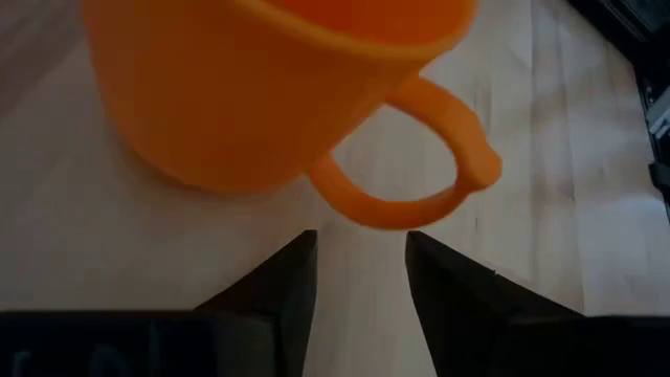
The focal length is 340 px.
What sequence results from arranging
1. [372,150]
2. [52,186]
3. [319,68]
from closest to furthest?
[319,68] → [52,186] → [372,150]

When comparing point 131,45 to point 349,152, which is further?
point 349,152

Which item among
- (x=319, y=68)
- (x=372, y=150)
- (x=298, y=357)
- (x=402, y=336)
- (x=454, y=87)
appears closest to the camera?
(x=319, y=68)

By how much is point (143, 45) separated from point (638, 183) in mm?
407

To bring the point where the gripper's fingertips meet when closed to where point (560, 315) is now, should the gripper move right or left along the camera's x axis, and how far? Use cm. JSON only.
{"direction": "right", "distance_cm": 2.8}

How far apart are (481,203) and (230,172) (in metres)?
0.154

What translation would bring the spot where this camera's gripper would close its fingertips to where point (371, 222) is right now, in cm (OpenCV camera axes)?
(0.1, -0.9, 0.6)

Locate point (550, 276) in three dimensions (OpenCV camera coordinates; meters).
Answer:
(0.131, 0.052, 0.207)

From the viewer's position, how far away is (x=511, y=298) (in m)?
0.063

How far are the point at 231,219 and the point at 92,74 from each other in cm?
7.1

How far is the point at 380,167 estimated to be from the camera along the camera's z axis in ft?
0.557

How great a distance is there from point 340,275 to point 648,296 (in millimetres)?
267

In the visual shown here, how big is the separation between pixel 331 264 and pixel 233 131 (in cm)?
8.1

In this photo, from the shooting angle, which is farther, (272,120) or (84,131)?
(84,131)

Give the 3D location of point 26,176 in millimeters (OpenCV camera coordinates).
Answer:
(-94, -5, 102)

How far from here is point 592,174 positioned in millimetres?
276

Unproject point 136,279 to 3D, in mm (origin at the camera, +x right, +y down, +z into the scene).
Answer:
(-64, 28, 107)

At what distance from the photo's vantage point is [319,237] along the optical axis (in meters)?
0.142

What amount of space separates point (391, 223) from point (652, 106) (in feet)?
1.511

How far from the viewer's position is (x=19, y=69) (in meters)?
0.110

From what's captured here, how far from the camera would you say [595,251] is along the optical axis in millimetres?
241

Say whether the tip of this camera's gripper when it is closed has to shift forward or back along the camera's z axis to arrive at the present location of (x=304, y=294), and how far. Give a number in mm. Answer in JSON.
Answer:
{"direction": "back", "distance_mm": 30}

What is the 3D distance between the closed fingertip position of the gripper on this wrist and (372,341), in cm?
5.1

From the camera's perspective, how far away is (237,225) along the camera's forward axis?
0.127 meters

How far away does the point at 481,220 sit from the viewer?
0.193 metres

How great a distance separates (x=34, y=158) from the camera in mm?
104

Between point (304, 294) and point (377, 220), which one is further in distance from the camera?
point (377, 220)
